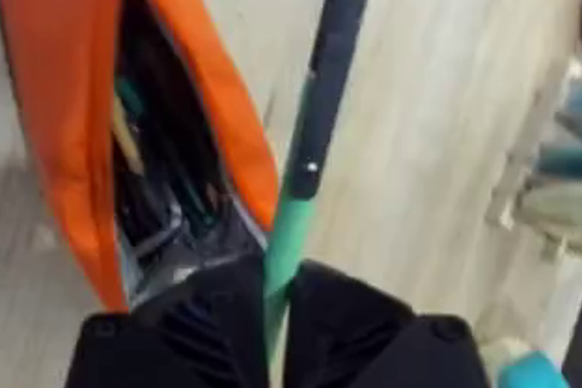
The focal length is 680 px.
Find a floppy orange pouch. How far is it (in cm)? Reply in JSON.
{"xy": [148, 152], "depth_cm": 35.1}
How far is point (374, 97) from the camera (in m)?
0.439
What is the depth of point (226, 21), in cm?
38.9
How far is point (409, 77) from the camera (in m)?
0.447
